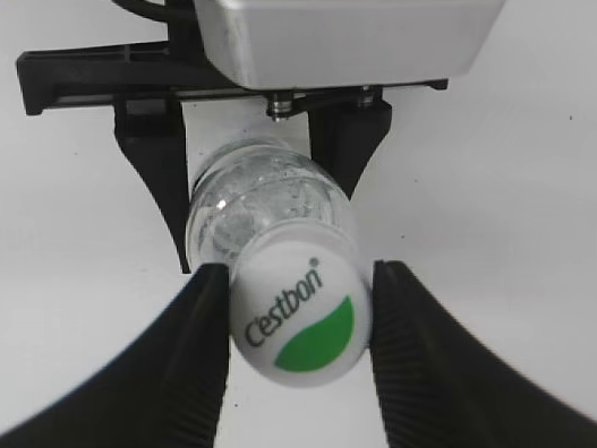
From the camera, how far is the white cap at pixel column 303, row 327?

around 11.7 cm

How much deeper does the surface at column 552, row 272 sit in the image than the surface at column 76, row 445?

around 26.6 cm

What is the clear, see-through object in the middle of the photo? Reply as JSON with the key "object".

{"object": "bottle"}

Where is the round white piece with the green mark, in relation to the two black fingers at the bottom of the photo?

between the two fingers

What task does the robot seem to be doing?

It seems to be gripping a bottle by its cap.

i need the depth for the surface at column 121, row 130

around 19.6 cm

